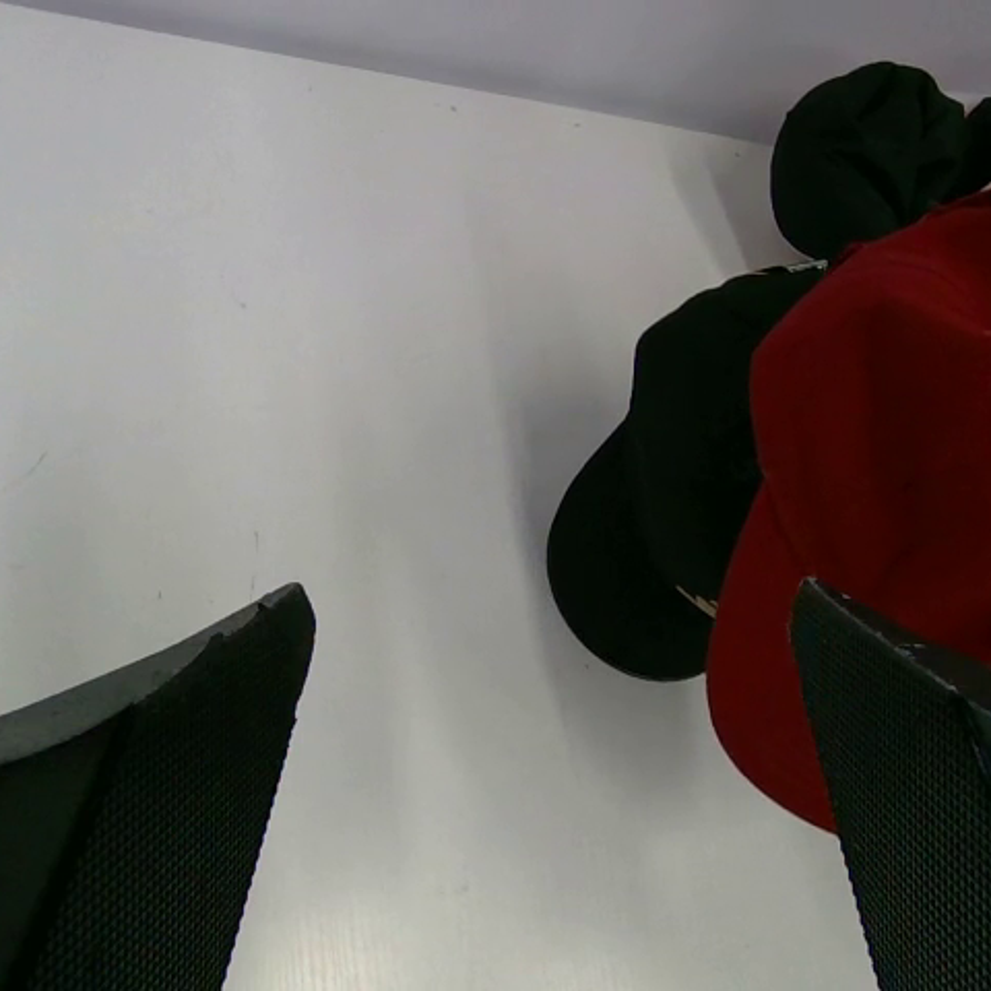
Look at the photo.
Prompt: In a camera frame with z pointing forward, is the z-offset from the black hat seen at (665, 496) to the red cap seen at (987, 413) positive or negative?
Response: Negative.

Prompt: Would the black hat seen at (665, 496) get closer to the centre if the camera's view shifted right?
Response: Yes.

Prompt: A point one quarter of the way from the red cap seen at (987, 413) toward the black hat seen at (665, 496) lies on which side of the red cap seen at (987, 413), left or right?
Response: Left.

Prompt: If the camera focused exactly on the red cap seen at (987, 413), would the black hat seen at (665, 496) be blurred because it lies behind the focus or in front of the focus?
Response: Behind the focus.

Prompt: If we cropped this photo down to only its right half, would the red cap seen at (987, 413) still be in it?
Response: Yes.

